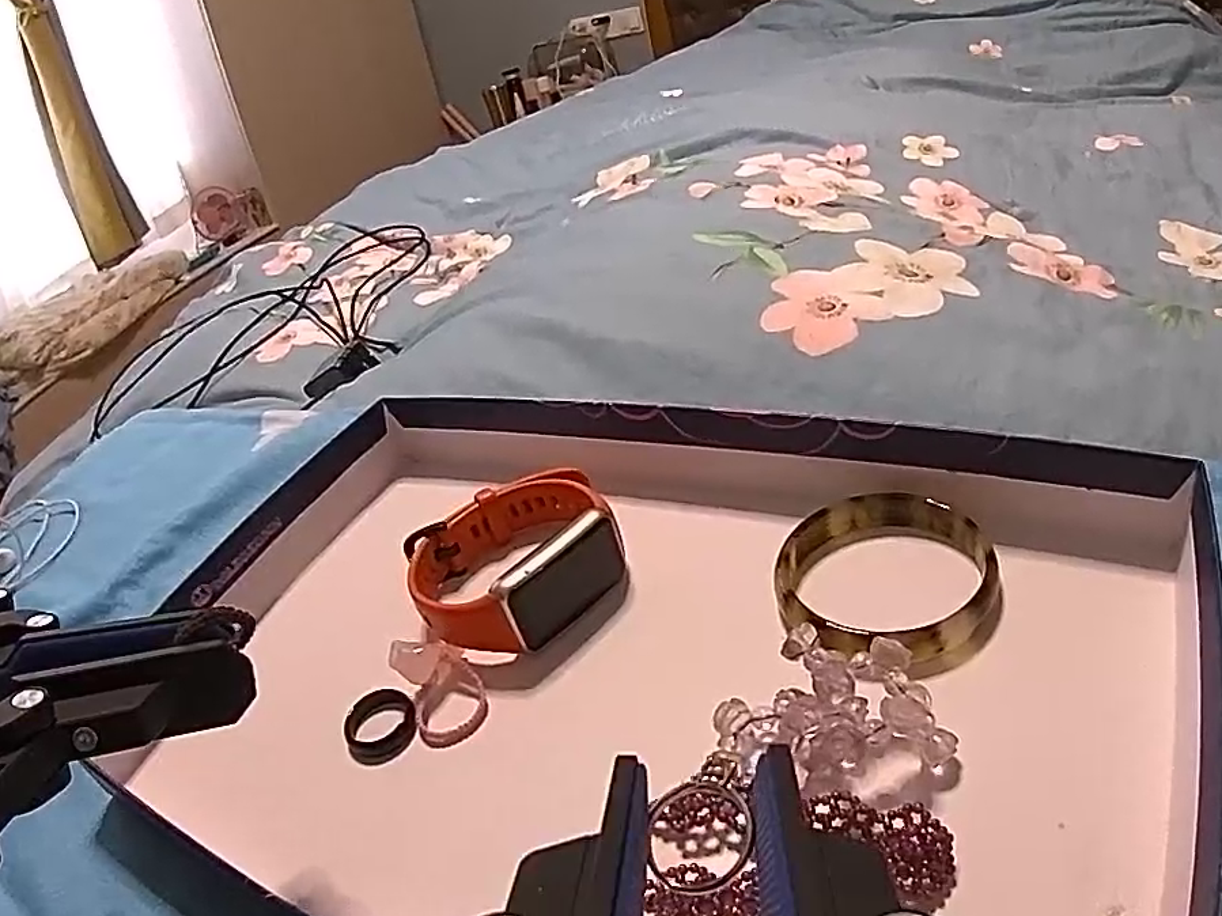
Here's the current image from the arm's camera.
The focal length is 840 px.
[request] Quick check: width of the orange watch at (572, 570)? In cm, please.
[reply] roughly 6.2 centimeters
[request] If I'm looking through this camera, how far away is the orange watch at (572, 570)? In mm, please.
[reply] roughly 235 millimeters
